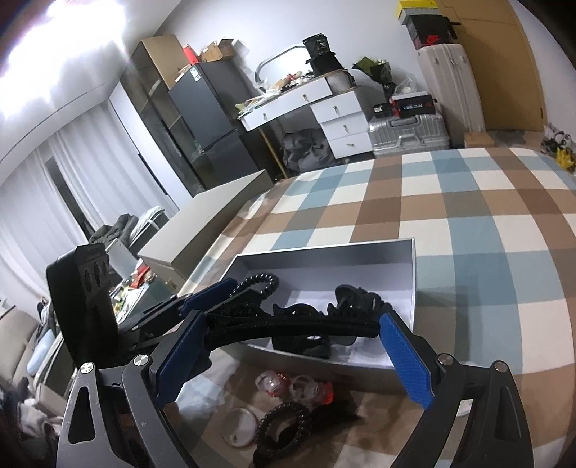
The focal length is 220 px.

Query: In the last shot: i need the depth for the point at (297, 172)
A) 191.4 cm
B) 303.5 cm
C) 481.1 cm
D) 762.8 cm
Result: A) 191.4 cm
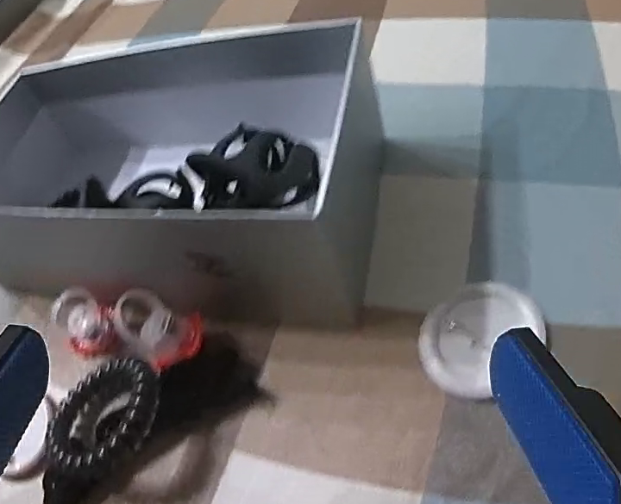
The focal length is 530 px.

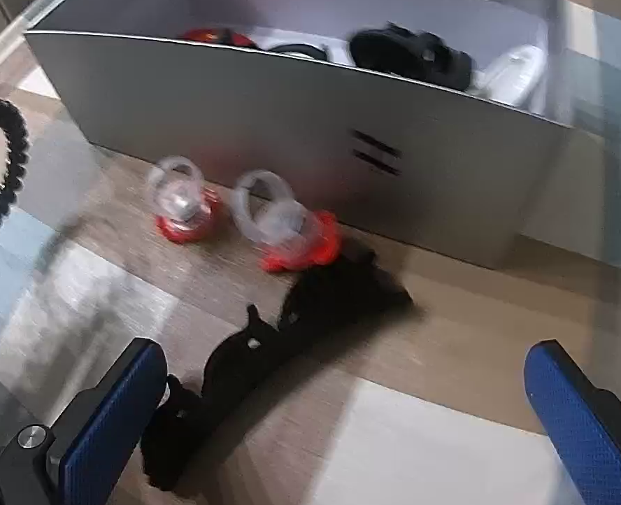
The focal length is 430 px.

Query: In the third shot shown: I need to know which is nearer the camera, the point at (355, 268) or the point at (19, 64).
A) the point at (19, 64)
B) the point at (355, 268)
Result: B) the point at (355, 268)
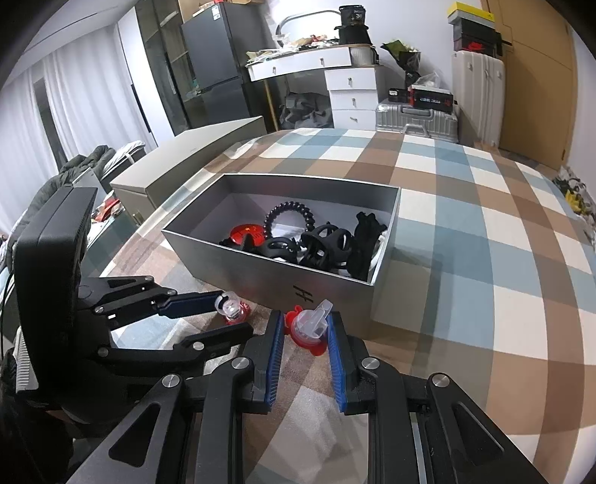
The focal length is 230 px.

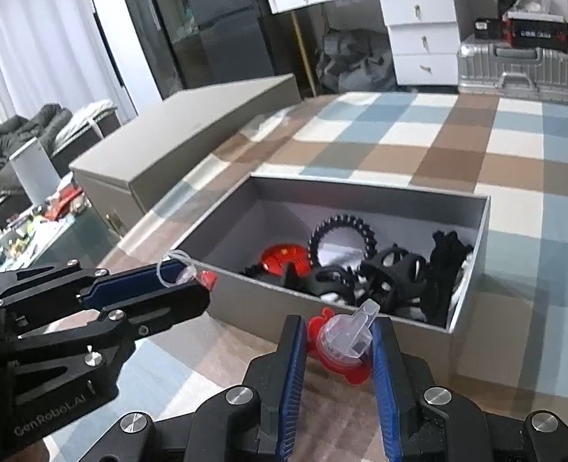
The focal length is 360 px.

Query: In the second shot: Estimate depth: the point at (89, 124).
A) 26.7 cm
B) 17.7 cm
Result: A) 26.7 cm
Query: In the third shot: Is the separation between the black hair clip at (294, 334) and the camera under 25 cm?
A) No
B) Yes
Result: B) Yes
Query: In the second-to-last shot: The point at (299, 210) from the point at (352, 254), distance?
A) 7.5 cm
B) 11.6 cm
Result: A) 7.5 cm
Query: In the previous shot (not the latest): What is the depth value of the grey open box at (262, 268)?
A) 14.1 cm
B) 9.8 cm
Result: A) 14.1 cm
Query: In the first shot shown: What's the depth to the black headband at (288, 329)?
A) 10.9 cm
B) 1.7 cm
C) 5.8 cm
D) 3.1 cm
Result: A) 10.9 cm
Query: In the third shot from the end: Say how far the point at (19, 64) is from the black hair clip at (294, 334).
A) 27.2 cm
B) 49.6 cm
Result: A) 27.2 cm
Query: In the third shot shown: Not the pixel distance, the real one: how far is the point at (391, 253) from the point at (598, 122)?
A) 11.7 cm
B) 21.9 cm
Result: A) 11.7 cm
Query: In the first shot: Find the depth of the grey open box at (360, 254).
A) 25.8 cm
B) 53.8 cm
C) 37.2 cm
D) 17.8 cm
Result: D) 17.8 cm
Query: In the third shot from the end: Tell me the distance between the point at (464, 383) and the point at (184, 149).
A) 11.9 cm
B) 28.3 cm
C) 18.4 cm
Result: A) 11.9 cm
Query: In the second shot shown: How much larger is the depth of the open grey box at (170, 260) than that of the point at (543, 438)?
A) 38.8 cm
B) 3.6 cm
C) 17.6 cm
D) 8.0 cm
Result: D) 8.0 cm
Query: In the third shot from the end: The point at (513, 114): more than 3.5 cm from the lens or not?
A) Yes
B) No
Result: A) Yes
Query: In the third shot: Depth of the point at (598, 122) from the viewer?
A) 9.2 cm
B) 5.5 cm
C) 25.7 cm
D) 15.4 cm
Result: D) 15.4 cm
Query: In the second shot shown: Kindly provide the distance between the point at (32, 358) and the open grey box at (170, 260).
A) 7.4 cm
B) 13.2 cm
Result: A) 7.4 cm
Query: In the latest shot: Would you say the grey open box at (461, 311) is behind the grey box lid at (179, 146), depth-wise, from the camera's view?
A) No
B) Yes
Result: A) No
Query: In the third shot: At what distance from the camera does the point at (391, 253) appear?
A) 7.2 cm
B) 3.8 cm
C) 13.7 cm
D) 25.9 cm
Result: C) 13.7 cm
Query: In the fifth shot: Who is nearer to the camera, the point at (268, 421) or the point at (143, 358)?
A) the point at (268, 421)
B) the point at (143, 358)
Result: A) the point at (268, 421)
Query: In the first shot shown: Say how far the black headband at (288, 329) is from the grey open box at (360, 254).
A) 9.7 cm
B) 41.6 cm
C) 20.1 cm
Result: A) 9.7 cm
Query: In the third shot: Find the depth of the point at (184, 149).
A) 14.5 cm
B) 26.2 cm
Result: A) 14.5 cm
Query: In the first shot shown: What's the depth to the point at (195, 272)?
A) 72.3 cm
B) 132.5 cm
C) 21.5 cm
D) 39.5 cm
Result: D) 39.5 cm
